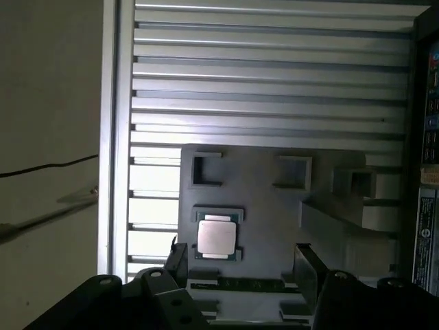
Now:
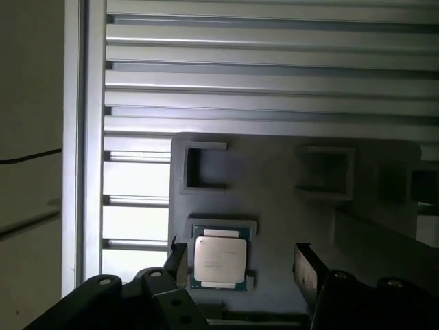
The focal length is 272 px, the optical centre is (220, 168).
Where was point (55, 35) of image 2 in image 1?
[64, 43]
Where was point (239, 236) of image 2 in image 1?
[231, 220]
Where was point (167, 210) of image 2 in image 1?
[177, 201]
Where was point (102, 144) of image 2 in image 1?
[129, 151]
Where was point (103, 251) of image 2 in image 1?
[129, 232]
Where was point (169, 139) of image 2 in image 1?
[179, 149]
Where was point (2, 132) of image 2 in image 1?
[13, 133]
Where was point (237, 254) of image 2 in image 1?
[229, 233]
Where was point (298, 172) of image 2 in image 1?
[274, 174]
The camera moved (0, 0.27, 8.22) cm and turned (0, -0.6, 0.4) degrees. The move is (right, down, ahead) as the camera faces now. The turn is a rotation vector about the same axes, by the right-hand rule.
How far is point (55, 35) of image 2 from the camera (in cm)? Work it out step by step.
Match in image 1: (64, 43)
Lens distortion: small
Without the rotation = (64, 43) rotated by (0, 0.6, -0.4) degrees = (67, 45)
Shift in x = 67 − 55 = 12 px
Pixels from centre = 67 − 220 = -153 px
Depth = (focal length × move right − pixels from centre × move ahead) ÷ shift = (272 × 0 − (-153) × 8.22) ÷ 12 = (0 − (-1257.66)) ÷ 12 = 1257.66 ÷ 12 = 104.8 cm
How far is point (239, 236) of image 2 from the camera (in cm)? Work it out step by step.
Match in image 1: (231, 220)
Lens distortion: small
Without the rotation = (231, 220) rotated by (0, 0.6, -0.4) degrees = (234, 220)
Shift in y = 220 − 236 = -16 px
Pixels from centre = 220 − 168 = 52 px
Depth = (focal length × move down − pixels from centre × move ahead) ÷ shift = (272 × 0.27 − 52 × 8.22) ÷ (-16) = (73.44 − 427.44) ÷ (-16) = -354 ÷ (-16) = 22.1 cm
